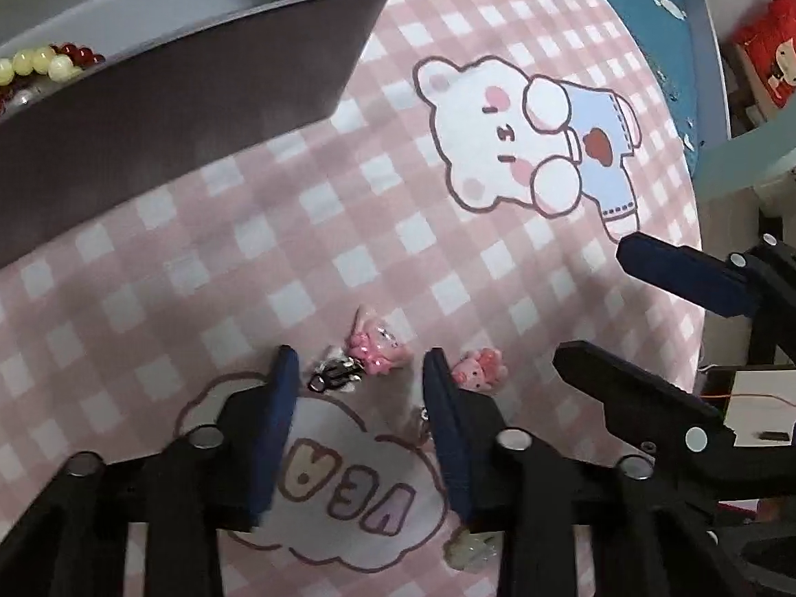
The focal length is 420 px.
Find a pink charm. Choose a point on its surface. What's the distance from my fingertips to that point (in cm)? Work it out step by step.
Where the fingertips would meet: at (358, 363), depth ≈ 13.1 cm
Pink charm: at (372, 343), depth ≈ 13.4 cm
Forward = object depth − fingertip depth = 13.4 − 13.1 = 0.3 cm
Right of the fingertips ≈ 0.5 cm
Down from the fingertips ≈ -0.6 cm
Distance = √(forward² + right² + down²) = √(0.3² + 0.5² + (-0.6)²) = 0.8 cm
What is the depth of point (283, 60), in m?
0.092
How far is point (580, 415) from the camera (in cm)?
15.3
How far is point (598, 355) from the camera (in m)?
0.099
